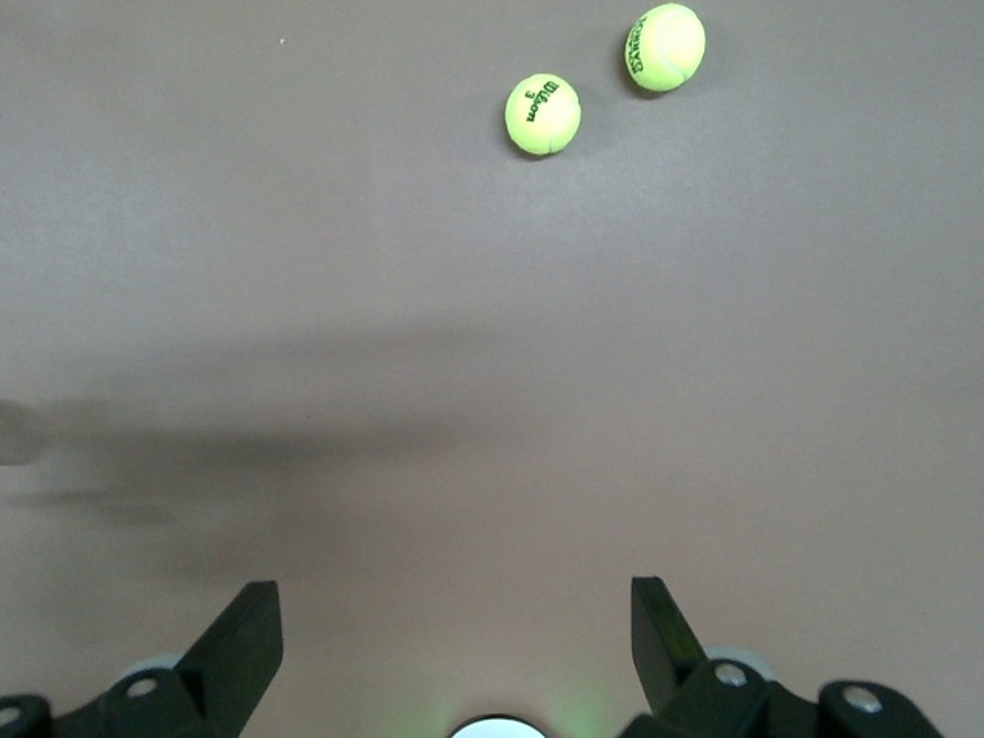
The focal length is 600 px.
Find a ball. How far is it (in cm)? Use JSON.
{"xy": [541, 106], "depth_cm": 51.6}
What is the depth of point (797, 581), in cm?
67.5
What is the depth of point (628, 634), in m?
0.693
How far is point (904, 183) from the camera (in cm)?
57.8
